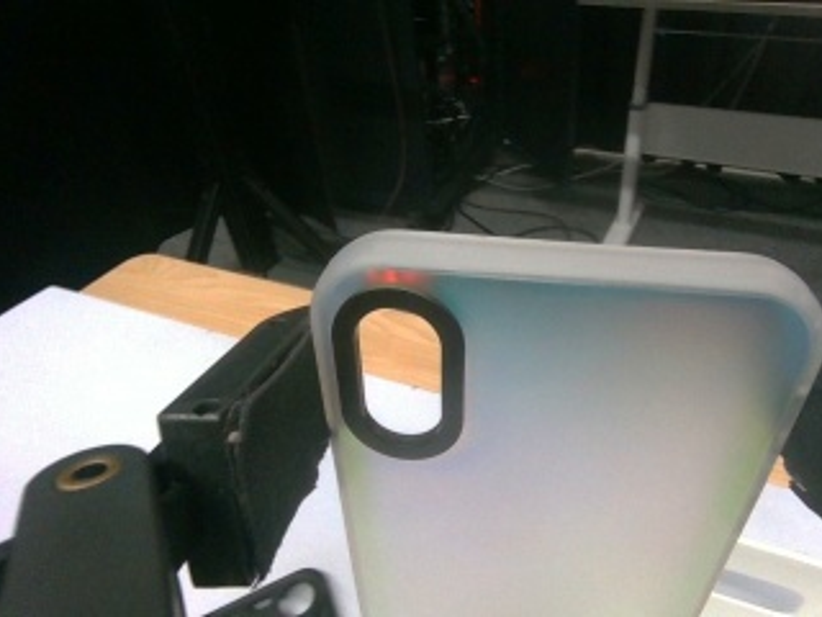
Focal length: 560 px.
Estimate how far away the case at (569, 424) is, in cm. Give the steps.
True size ≈ 6.7 cm
Endpoints: (327, 424), (792, 424)
Size in pixels = 792 − 327 = 465 px
Distance = focal length × true size / size in pixels = 560 × 6.7 / 465 = 8.1 cm
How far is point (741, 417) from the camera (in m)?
0.078
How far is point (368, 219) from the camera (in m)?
1.755
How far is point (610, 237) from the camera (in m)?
1.672
